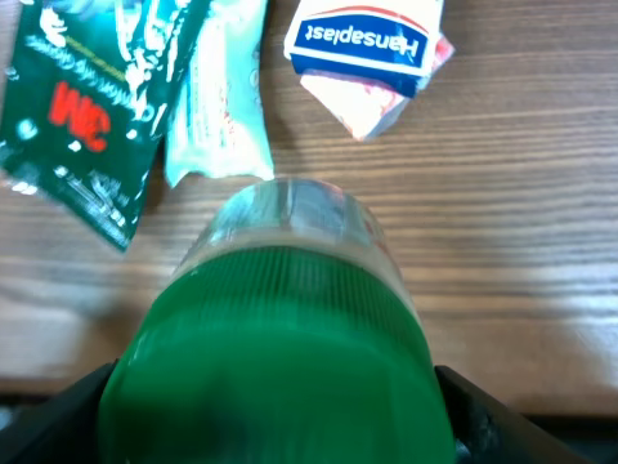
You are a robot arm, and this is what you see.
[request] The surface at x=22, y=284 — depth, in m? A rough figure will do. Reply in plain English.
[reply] The surface at x=22, y=284 is at a depth of 0.35 m.
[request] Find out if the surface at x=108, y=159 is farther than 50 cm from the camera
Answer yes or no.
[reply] No
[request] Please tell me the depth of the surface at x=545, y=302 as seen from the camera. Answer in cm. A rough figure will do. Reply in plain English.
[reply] From the viewpoint of this photo, the surface at x=545, y=302 is 31 cm away.
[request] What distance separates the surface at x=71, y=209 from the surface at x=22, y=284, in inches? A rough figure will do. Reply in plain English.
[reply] The direct distance between the surface at x=71, y=209 and the surface at x=22, y=284 works out to 4 in.
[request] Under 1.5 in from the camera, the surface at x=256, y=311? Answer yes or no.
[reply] No
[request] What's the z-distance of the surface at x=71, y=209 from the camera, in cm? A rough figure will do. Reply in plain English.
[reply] In this image, the depth of the surface at x=71, y=209 is roughly 30 cm.
